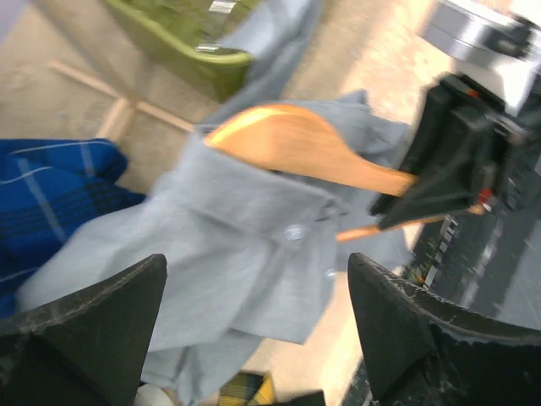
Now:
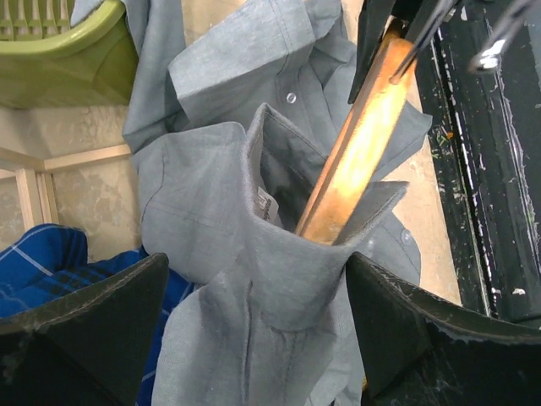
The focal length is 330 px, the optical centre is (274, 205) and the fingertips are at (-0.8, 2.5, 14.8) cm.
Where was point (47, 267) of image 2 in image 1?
[92, 169]
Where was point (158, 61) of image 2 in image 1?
[253, 98]
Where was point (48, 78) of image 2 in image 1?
[182, 58]
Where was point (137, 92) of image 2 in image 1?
[229, 105]
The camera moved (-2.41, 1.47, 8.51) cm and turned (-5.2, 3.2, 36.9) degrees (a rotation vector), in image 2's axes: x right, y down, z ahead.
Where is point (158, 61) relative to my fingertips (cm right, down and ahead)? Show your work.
In image 1: (253, 98)
Lens distortion: small
Corrected for the turn = (253, 98) rotated by (5.2, -3.2, -36.9) degrees = (162, 106)
Shift in y = 106 - 61 = 45 px
Pixels from centre = 106 - 205 = -99 px
Depth = (focal length * move down - pixels from centre * move ahead) / shift = (330 * 1.47 - (-99) * 8.51) / 45 = (485.1 - (-842.49)) / 45 = 1327.59 / 45 = 29.5 cm
Right of the camera: about -10.5 cm
Down from the camera: about -13.1 cm
Offset = (right, down, depth) - fingertips = (-10.5, -13.1, 29.5) - (-0.8, 2.5, 14.8) = (-9.7, -15.6, 14.7) cm
Between the fingers? no
